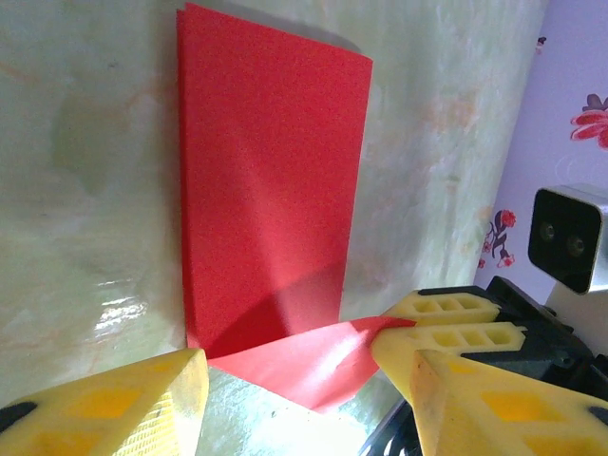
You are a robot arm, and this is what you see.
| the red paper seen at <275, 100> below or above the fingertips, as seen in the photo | above |
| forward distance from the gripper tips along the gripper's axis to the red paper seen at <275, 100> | 61 millimetres |
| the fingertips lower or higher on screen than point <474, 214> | lower |
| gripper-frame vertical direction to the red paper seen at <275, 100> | up |
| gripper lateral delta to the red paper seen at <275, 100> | 12 millimetres to the left |
